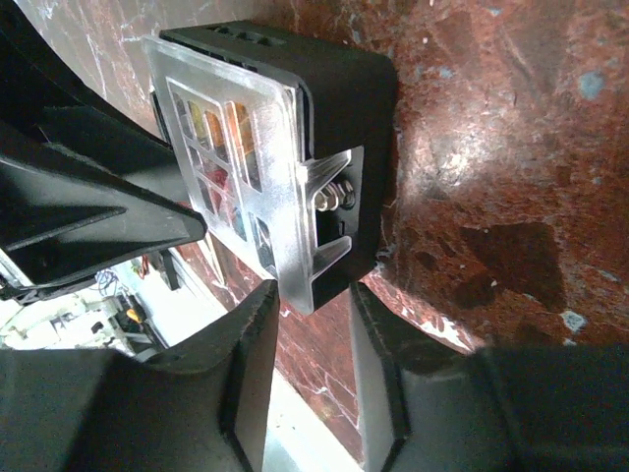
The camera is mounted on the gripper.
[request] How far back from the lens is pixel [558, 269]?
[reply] The depth is 9.7 centimeters.
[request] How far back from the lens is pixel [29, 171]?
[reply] The depth is 14.2 centimeters.
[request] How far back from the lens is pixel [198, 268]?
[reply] The depth is 37.0 centimeters.
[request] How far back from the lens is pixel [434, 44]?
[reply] The depth is 9.7 centimeters.
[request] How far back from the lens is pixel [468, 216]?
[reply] The depth is 11.1 centimeters.
